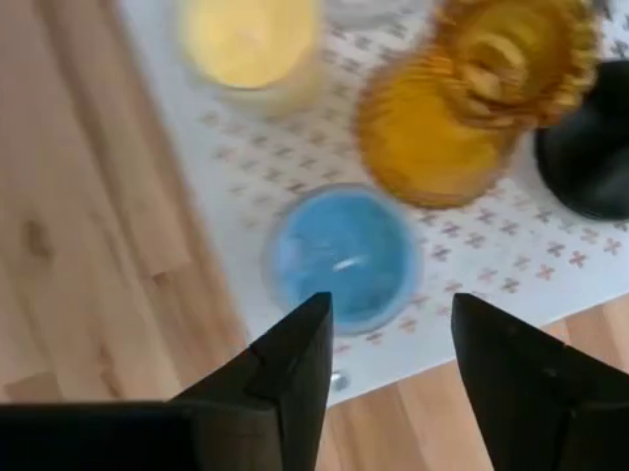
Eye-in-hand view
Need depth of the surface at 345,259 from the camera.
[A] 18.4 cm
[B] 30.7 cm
[A]
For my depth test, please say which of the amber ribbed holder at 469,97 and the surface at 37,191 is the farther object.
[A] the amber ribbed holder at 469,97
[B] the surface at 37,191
[B]
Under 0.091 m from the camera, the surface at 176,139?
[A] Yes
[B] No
[B]
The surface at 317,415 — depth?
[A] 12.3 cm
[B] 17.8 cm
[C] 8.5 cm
[C]
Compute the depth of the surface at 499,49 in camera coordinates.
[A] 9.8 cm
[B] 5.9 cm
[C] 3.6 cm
[A]
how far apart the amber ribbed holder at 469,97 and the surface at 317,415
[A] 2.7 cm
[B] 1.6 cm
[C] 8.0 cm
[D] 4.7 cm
[C]
